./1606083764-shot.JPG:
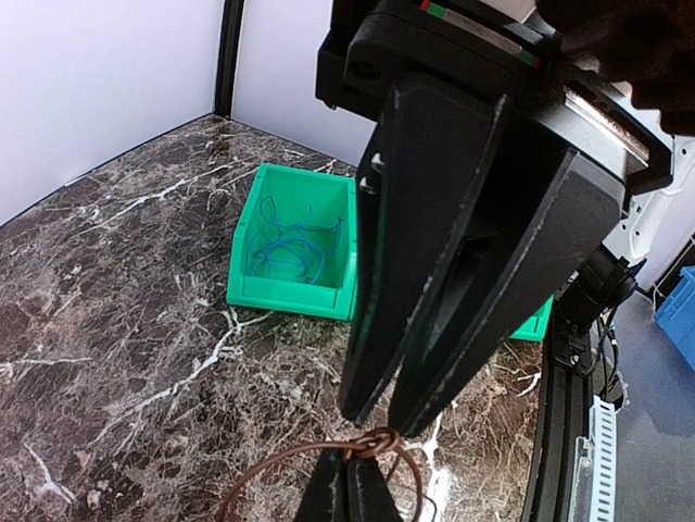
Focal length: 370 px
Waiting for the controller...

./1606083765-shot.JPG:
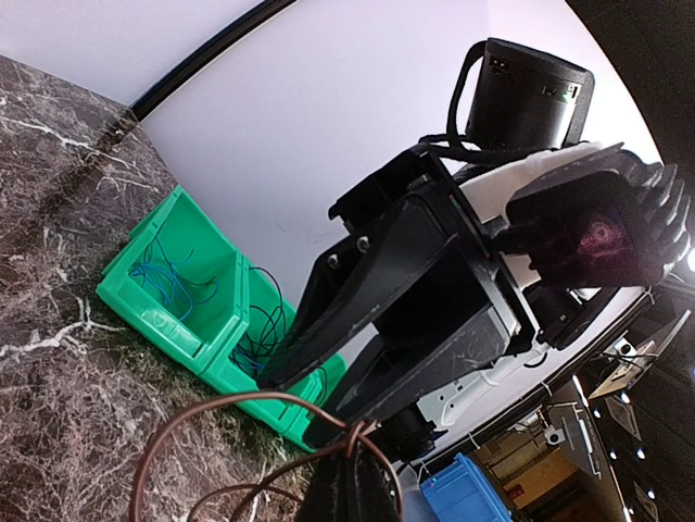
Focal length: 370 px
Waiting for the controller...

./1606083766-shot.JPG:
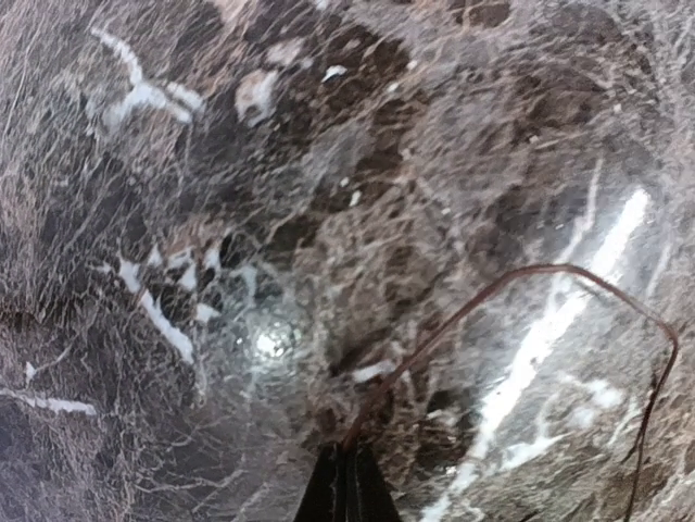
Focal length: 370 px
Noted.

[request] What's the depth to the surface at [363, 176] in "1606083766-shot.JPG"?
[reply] 0.093 m
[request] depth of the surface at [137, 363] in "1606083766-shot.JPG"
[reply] 0.107 m
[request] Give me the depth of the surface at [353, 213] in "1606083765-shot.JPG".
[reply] 0.166 m
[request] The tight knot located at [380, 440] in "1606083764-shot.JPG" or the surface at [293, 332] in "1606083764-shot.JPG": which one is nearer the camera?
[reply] the tight knot located at [380, 440] in "1606083764-shot.JPG"
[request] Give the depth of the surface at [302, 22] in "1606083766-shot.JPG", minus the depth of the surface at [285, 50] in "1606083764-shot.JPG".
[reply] -0.557 m
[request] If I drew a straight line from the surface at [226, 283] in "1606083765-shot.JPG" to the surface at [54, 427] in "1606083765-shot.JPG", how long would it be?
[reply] 0.244 m
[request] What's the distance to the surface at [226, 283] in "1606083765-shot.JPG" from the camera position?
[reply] 0.393 m
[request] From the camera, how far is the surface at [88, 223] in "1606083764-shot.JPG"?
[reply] 0.412 m
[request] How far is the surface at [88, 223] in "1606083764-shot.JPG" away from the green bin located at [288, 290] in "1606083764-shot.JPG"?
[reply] 0.297 m
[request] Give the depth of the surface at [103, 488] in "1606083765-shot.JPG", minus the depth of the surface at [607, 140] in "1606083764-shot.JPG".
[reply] 0.106 m
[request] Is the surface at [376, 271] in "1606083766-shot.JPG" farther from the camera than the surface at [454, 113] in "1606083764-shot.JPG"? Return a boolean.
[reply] true
